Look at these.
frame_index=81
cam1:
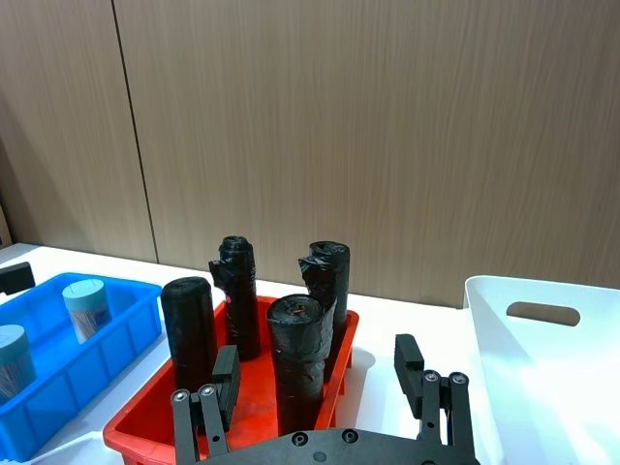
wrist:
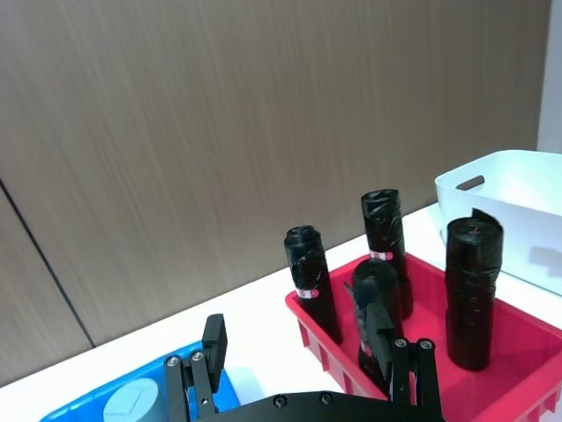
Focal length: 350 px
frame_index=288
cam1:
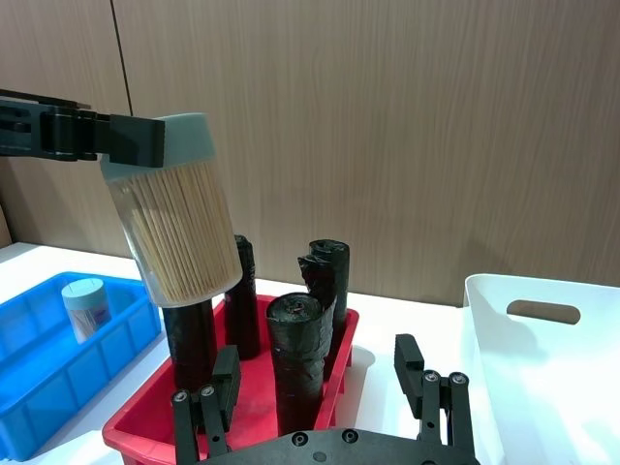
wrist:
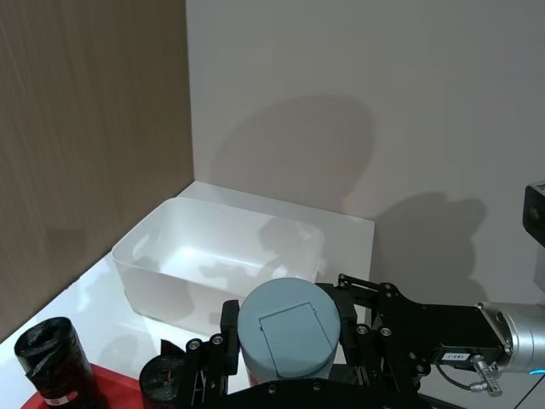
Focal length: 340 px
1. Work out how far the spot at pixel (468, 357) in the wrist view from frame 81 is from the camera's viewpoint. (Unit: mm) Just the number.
358
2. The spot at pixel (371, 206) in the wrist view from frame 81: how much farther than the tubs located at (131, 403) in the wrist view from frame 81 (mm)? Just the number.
97
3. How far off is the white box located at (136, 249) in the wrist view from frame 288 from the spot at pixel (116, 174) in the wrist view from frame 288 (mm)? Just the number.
169
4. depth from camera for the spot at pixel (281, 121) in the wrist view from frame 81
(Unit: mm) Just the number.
546
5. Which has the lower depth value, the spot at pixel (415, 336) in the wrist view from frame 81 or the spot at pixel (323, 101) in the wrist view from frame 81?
spot at pixel (415, 336) in the wrist view from frame 81
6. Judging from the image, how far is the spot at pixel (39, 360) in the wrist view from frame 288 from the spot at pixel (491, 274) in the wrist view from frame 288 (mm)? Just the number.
876
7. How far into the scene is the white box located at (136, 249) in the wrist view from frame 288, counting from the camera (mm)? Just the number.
551
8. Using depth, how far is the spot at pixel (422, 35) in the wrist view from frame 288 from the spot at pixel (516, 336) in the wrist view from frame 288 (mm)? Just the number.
546
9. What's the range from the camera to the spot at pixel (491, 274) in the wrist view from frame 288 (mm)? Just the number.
787
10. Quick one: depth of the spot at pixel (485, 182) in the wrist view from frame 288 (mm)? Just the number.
698
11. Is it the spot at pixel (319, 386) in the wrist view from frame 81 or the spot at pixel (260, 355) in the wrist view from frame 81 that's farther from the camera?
spot at pixel (260, 355) in the wrist view from frame 81
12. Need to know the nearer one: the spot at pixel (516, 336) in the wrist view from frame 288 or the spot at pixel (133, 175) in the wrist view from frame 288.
spot at pixel (516, 336) in the wrist view from frame 288
